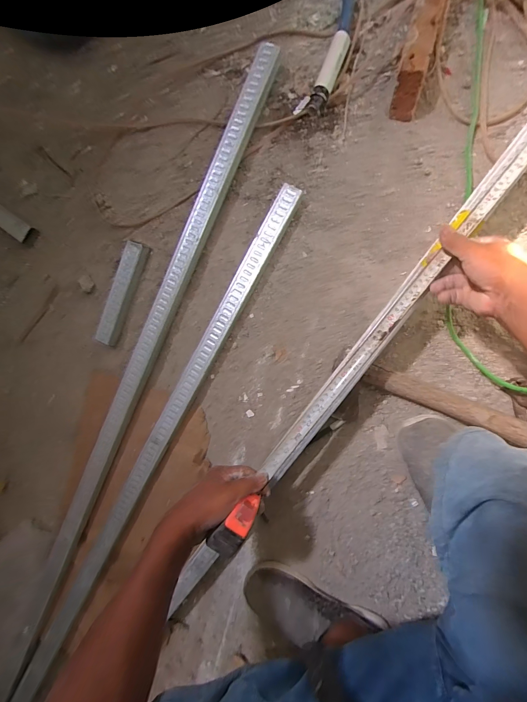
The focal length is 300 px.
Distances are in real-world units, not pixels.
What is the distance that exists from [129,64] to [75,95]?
0.114 m

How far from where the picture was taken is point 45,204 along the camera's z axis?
23.32 inches

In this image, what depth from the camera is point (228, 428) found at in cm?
52.9

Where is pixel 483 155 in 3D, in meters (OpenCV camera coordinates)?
(0.338, -0.296, 0.449)

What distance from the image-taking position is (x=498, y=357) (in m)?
0.433

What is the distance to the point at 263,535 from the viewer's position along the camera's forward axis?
1.687 ft

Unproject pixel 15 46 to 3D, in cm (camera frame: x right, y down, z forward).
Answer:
(-44.1, -54.6, 61.1)

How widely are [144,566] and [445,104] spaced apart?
0.749 metres

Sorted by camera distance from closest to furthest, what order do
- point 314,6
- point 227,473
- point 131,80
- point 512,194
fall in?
point 227,473 → point 512,194 → point 314,6 → point 131,80

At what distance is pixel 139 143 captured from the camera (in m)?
0.561

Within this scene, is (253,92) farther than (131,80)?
No

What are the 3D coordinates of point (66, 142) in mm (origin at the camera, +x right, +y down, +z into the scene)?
(-344, -368, 586)

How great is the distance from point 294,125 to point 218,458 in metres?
0.573

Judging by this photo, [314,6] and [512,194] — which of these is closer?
[512,194]

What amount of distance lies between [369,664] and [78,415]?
607mm

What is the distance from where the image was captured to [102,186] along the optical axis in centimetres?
57.5

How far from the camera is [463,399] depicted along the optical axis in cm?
42.0

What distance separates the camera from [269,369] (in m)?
0.520

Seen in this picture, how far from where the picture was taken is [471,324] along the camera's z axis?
44.9cm

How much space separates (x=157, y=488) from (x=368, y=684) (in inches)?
16.72

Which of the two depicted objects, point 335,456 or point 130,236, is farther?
point 130,236

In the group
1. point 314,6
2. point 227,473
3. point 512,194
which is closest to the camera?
point 227,473

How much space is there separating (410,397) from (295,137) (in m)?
0.457
